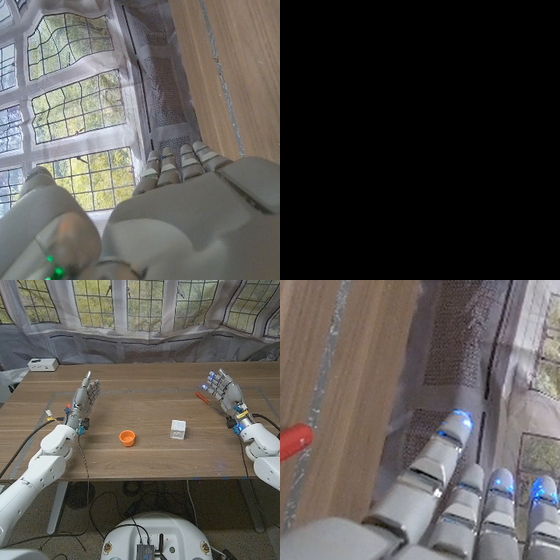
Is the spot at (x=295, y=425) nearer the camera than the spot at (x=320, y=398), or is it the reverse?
The spot at (x=295, y=425)
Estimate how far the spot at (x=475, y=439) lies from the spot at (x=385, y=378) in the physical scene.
5.8 inches
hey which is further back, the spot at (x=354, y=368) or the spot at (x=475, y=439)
The spot at (x=475, y=439)
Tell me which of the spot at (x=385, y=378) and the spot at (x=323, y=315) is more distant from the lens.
The spot at (x=385, y=378)
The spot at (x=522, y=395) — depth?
21.1 inches
